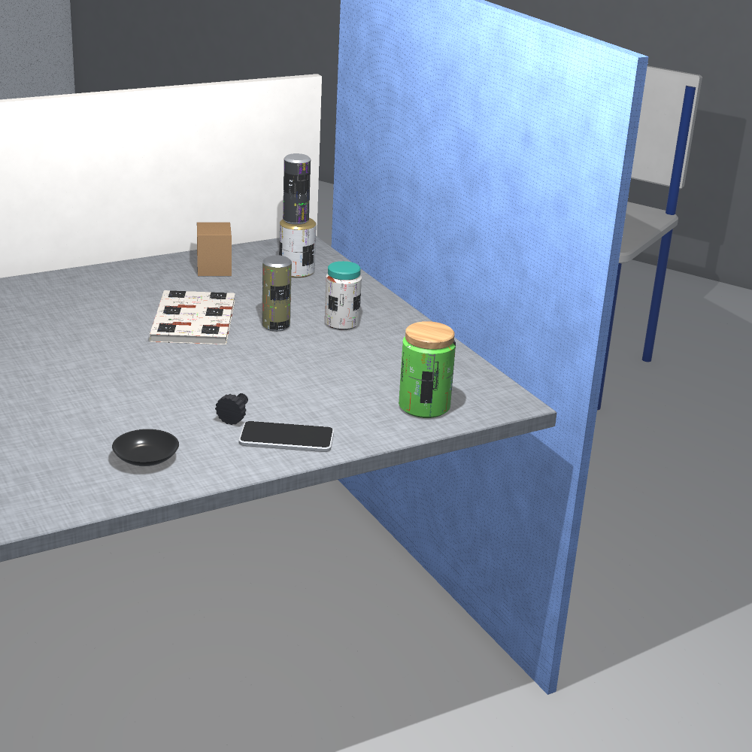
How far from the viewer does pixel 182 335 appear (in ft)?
7.587

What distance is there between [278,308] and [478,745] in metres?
0.874

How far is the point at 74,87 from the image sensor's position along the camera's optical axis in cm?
571.2

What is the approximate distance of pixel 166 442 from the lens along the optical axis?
1.975 meters

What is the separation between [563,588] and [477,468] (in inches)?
12.36

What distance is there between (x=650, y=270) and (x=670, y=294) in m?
0.212

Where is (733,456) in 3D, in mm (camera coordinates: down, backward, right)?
(209, -3322, 926)

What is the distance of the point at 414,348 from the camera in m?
2.062

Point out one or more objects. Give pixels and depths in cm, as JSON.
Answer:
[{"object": "bolt", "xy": [231, 408], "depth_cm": 204.4}]

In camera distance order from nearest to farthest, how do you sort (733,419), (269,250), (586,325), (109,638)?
(586,325) → (109,638) → (269,250) → (733,419)

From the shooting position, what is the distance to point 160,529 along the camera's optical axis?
113.89 inches

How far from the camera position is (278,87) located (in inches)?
105.06

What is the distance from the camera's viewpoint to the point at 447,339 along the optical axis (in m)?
2.060

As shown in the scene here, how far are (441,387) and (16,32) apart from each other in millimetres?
3905

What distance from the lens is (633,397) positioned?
359.6 centimetres

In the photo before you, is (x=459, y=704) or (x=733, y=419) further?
(x=733, y=419)

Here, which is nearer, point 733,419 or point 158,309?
point 158,309

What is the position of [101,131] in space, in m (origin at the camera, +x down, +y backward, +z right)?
(-0.481, -2.520, -0.538)
